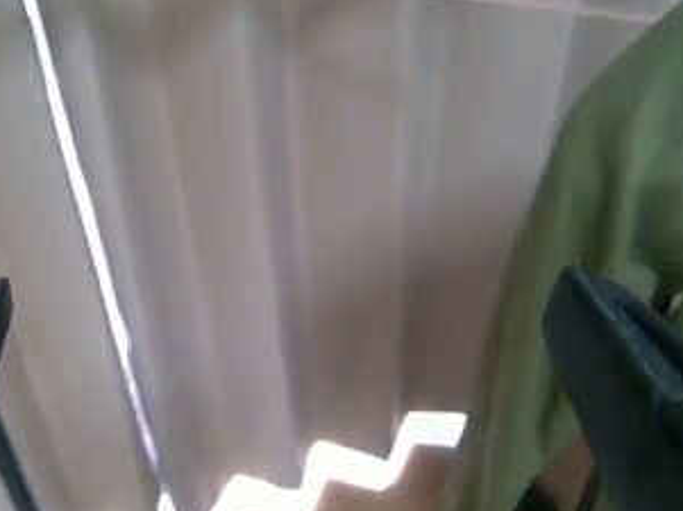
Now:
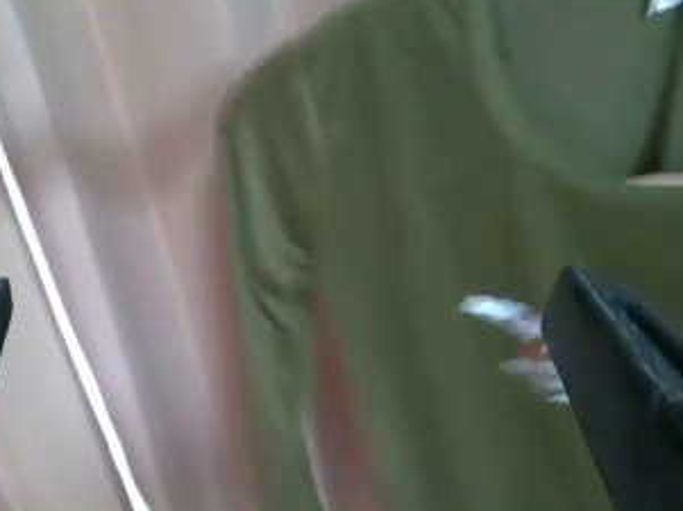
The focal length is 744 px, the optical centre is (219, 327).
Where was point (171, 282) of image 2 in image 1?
[163, 137]
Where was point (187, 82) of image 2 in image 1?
out of view
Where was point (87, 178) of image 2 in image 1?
[99, 34]
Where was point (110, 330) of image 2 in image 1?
[108, 171]
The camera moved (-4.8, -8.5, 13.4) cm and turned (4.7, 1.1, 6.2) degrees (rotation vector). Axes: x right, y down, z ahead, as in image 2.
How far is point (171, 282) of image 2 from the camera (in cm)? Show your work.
Same point in image 1: (163, 137)
Lens distortion: small
Corrected for the turn = (163, 137) rotated by (-4.7, -1.1, -6.2) degrees = (133, 208)
Shift in y = 208 - 282 = -74 px
Pixels from centre = 208 - 327 = -119 px
Depth = (focal length * move down - pixels from centre * move ahead) / shift = (744 * (-8.5) - (-119) * 13.4) / (-74) = (-6324 - (-1594.6)) / (-74) = -4729.4 / (-74) = 63.9 cm
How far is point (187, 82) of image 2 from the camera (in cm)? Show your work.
Same point in image 1: out of view, so can't triangulate
Estimated depth ≈ 54.6 cm
